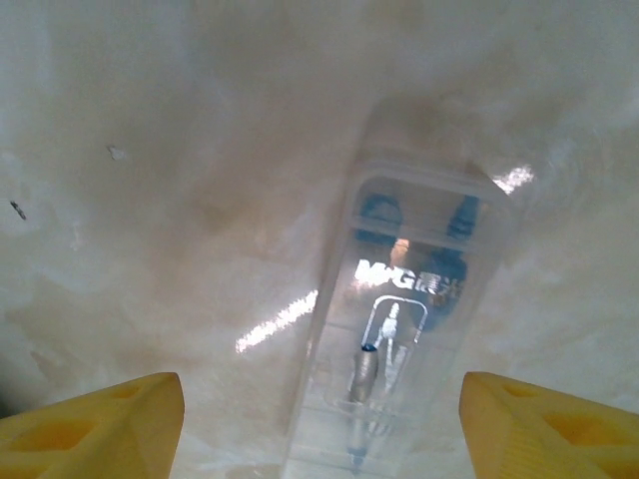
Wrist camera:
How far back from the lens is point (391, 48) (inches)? 3.6 inches.
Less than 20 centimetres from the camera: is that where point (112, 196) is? Yep.
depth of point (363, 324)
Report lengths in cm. 12.6 centimetres.
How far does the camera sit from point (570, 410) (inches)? 2.8 inches.
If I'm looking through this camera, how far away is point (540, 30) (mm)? 88 millimetres.
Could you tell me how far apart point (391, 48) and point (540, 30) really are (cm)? 3.3 centimetres.
